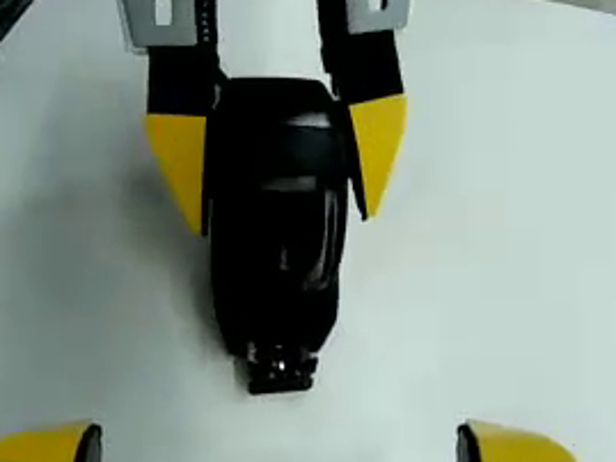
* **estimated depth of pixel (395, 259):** 22.5 cm
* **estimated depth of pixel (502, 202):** 26.0 cm
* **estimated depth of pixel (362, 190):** 17.4 cm
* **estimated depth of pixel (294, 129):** 14.8 cm
